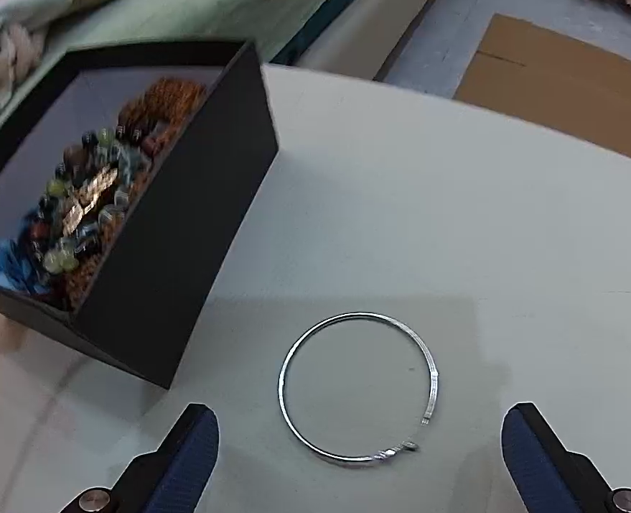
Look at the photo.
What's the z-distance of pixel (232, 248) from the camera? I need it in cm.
17.1 cm.
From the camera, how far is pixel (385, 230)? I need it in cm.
16.5 cm.
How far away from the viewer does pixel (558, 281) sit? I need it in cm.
14.3 cm.
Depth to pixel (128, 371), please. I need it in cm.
13.6 cm.
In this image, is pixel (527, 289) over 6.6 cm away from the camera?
Yes.
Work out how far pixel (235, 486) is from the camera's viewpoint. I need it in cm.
12.4 cm.
